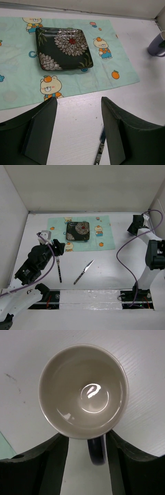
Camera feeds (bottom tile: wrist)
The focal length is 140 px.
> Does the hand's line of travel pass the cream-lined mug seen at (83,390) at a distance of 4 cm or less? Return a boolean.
true
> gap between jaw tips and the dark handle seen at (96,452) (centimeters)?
about 2.5 cm
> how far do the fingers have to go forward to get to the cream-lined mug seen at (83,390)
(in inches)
about 1.3 in
